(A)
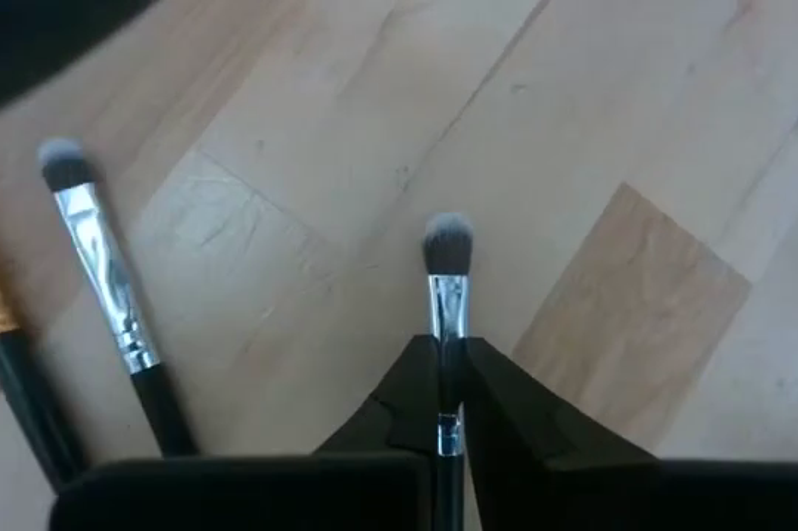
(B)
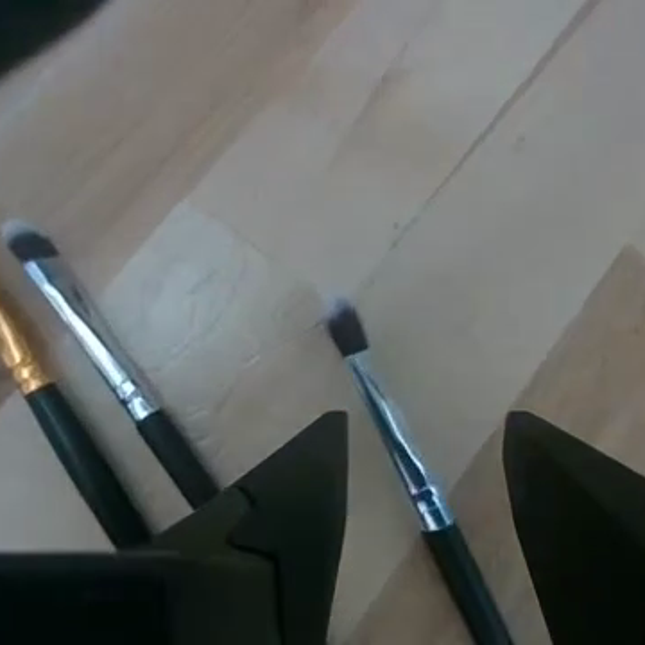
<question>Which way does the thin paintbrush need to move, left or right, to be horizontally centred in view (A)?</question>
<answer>right</answer>
